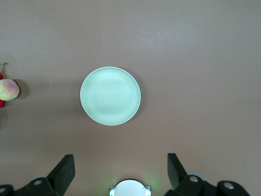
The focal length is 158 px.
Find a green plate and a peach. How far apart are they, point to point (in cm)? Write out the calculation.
Green plate: pixel (110, 96), depth ≈ 60.5 cm
Peach: pixel (8, 90), depth ≈ 55.3 cm
Offset across the image ≈ 35.7 cm
Depth offset = 60.5 − 55.3 = 5.2 cm
Distance = √(offset across the image² + depth offset²) = √(35.7² + 5.2²) = 36.1 cm
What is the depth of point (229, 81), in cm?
58.7
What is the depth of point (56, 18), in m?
0.546
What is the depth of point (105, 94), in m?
0.603
